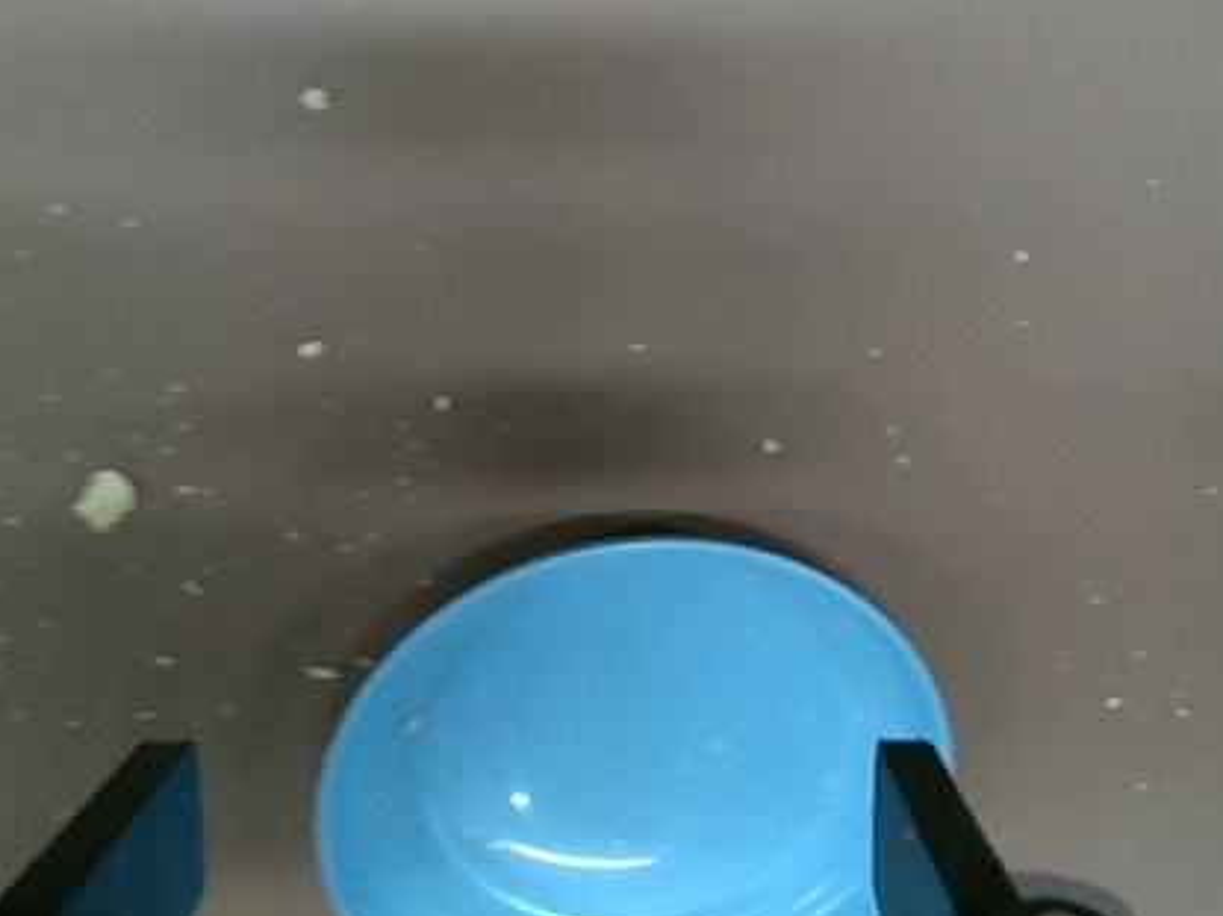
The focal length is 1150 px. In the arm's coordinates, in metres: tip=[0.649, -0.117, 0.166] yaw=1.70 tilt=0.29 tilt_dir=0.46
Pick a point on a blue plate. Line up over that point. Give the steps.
Blue plate: pixel (623, 776)
Spot straight below the gripper: (516, 341)
Gap right in the picture ~ 0.027 m
Gap up in the picture ~ -0.151 m
Picture right, in the arm's axes = (cos(yaw), sin(yaw)) = (cos(1.70), sin(1.70)) = (-0.129, 0.992)
Picture up, in the arm's axes = (-sin(yaw), cos(yaw)) = (-0.992, -0.129)
Move = gap right * picture right + gap up * picture up = 0.027 * (-0.129, 0.992) + (-0.151) * (-0.992, -0.129) = (0.146, 0.046) m
Goal = tip + move = (0.649, -0.117) + (0.146, 0.046) = (0.795, -0.071) m
Distance to move = sqrt(0.146**2 + 0.046**2) = 0.153 m
Already lined up (within 0.02 m)? 0.153 >= 0.02, so no
